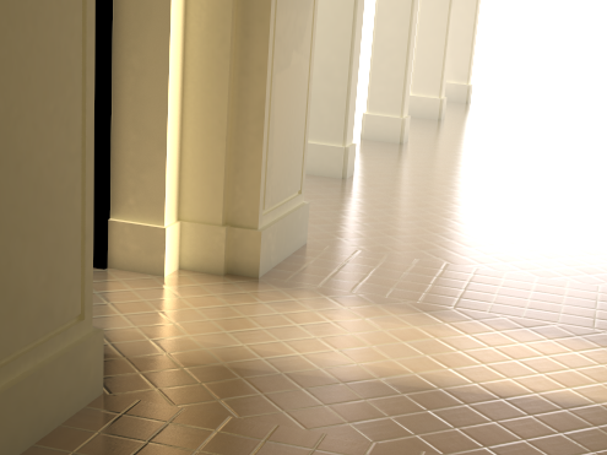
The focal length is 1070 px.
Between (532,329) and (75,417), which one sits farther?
(532,329)

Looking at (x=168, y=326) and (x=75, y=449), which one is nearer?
(x=75, y=449)

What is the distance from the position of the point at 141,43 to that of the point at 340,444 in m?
4.24

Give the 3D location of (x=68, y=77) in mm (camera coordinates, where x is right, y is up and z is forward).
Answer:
(-1255, 790, 5979)

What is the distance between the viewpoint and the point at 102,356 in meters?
6.66

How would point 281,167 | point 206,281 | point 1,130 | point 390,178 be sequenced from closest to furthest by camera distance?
point 1,130
point 206,281
point 281,167
point 390,178

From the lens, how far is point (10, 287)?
5.64 meters

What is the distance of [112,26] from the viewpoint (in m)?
9.07

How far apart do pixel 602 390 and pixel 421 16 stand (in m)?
15.1

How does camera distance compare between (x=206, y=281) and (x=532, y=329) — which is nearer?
(x=532, y=329)

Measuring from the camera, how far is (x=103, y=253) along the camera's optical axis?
9412mm

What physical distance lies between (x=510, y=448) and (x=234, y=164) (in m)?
4.09

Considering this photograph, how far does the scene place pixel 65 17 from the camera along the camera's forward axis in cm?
589

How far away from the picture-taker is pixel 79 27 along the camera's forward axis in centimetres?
604

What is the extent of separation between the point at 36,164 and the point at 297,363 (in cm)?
253

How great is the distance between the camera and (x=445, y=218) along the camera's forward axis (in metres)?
12.6

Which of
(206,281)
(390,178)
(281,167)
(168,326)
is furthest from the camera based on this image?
(390,178)

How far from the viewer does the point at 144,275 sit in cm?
937

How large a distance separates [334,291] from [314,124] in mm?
5614

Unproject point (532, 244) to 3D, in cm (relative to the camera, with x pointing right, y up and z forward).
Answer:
(251, -19, 1167)

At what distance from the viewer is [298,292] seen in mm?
9210

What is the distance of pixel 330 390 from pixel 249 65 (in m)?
3.33

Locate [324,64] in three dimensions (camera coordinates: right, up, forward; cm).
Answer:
(29, 212, 1440)
